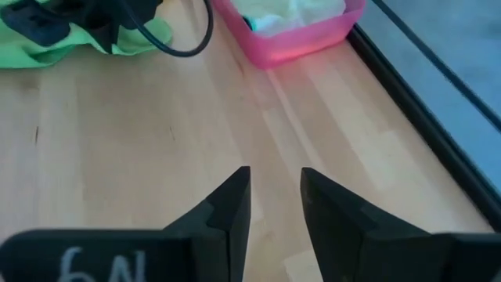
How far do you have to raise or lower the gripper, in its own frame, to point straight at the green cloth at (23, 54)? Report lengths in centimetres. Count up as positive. 4.3
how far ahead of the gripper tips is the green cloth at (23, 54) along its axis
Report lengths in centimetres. 28.7
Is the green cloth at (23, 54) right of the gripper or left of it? left
